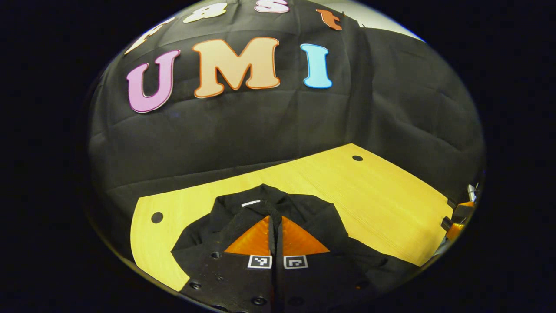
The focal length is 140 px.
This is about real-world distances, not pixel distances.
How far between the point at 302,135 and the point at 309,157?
0.128 meters

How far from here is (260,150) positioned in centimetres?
60.0

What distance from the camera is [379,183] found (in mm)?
400

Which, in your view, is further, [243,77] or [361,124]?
[361,124]

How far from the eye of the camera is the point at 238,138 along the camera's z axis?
533 mm

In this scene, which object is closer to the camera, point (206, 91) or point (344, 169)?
point (206, 91)

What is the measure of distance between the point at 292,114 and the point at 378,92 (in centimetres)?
54.7

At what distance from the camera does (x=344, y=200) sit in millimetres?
351

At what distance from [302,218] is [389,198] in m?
0.309

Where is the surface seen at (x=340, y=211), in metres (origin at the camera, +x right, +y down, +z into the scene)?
(0.167, 0.161, 0.314)

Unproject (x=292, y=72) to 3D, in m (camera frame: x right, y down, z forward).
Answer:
(0.059, -0.401, 0.463)

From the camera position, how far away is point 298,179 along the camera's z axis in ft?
1.509

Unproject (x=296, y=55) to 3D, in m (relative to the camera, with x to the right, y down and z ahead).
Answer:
(0.079, -0.493, 0.423)

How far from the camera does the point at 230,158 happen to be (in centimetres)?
56.5

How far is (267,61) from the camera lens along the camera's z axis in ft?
1.333

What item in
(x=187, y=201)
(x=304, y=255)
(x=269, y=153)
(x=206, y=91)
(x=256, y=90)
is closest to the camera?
(x=304, y=255)

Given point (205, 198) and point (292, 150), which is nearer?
point (205, 198)

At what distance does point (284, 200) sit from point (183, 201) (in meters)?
0.313

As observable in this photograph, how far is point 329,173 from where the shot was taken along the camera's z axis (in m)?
0.482

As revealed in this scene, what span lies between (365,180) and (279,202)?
324mm

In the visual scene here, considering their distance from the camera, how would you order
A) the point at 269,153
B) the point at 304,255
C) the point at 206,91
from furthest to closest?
the point at 269,153
the point at 206,91
the point at 304,255

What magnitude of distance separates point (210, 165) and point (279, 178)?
31.2 cm

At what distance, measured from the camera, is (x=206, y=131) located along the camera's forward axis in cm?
47.1
